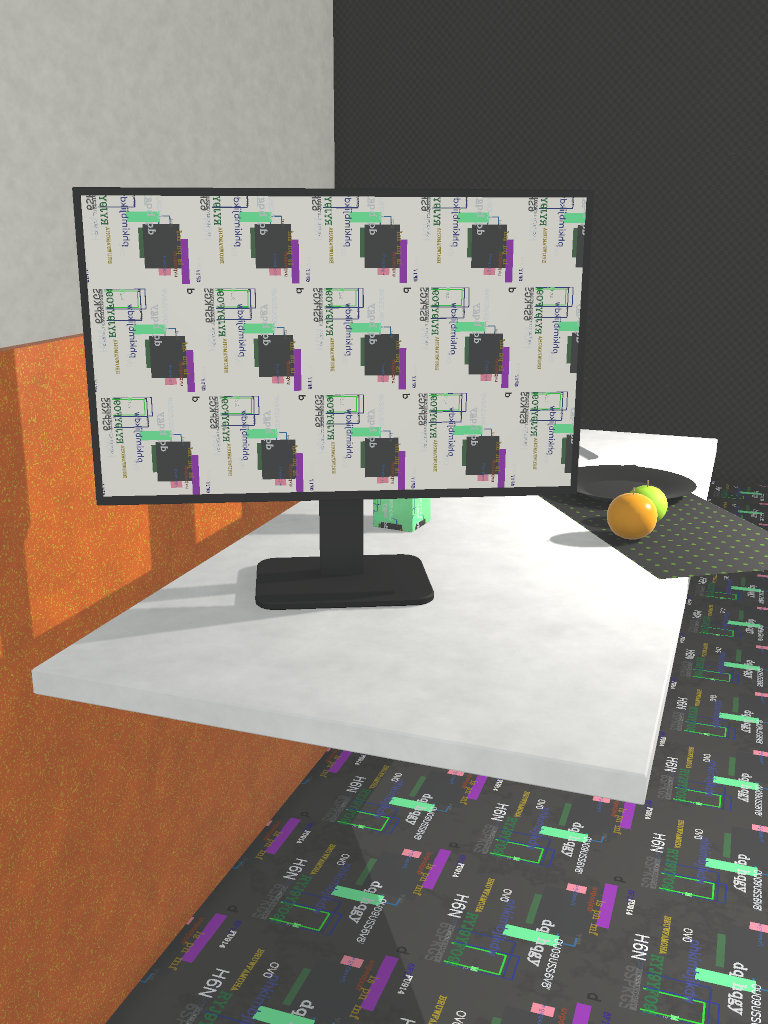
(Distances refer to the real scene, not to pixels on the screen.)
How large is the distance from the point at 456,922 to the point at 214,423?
1005 millimetres

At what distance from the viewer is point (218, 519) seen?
172.1 cm

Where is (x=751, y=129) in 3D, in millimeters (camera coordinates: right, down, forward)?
(1502, -1563, 4232)

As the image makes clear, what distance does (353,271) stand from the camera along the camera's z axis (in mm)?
1218

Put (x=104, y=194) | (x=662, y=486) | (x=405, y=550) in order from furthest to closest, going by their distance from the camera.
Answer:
(x=662, y=486) > (x=405, y=550) > (x=104, y=194)

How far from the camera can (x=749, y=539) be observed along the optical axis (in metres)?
1.52

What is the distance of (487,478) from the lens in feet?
4.29

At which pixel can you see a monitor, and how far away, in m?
(333,357), 1.244 m

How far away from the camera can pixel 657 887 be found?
1.85 m

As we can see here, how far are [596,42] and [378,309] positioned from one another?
12.505 feet

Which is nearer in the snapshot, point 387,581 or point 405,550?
point 387,581

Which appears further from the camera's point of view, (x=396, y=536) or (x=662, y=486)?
(x=662, y=486)

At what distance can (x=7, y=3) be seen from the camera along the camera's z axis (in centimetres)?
354.5

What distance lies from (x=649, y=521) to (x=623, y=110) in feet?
11.59

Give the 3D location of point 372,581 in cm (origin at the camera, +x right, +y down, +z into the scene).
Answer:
(-1.5, 8.8, 131.2)

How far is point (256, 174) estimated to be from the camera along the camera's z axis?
188.48 inches

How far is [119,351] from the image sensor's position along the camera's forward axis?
1.22 meters

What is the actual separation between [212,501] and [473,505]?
1.775ft
